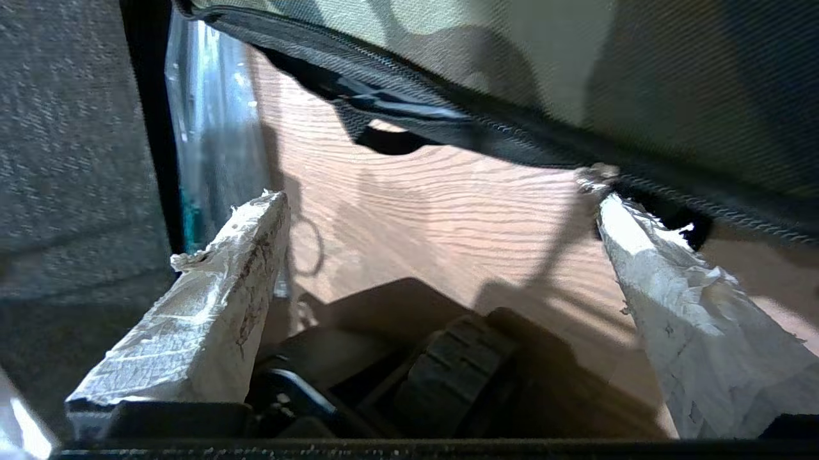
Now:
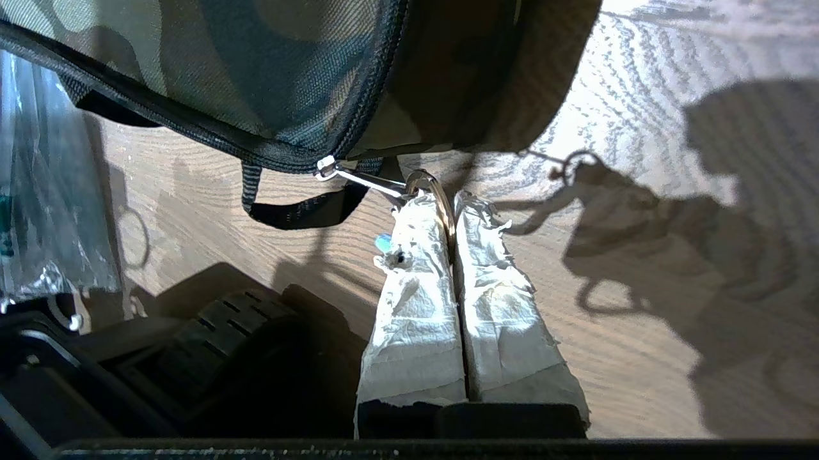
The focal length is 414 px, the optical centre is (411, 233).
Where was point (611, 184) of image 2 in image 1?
out of view
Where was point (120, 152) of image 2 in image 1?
[297, 161]
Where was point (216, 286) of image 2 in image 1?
[401, 301]
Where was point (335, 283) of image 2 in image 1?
[563, 311]
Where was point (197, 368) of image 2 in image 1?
[440, 414]
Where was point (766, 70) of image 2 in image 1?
out of view
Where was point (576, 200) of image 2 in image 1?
out of view
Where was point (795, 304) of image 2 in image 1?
out of view
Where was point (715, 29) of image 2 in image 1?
out of view
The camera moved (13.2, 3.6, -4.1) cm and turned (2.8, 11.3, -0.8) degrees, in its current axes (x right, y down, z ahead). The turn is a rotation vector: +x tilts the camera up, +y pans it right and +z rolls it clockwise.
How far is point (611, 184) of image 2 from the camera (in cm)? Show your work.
Match in image 1: out of view, so can't triangulate
Depth ~ 26.4 cm
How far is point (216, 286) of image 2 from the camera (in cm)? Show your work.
Match in image 1: (401, 301)
Lens distortion: small
Without the rotation = (401, 301) rotated by (-2.8, -11.3, 0.8) degrees = (316, 323)
Parallax in x = 316 - 216 = 100 px
Pixels from centre = 316 - 411 = -95 px
Depth = (focal length * move right - pixels from centre * move ahead) / parallax = (414 * 13.2 - (-95) * (-4.1)) / 100 = (5464.8 - 389.5) / 100 = 5075.3 / 100 = 50.8 cm
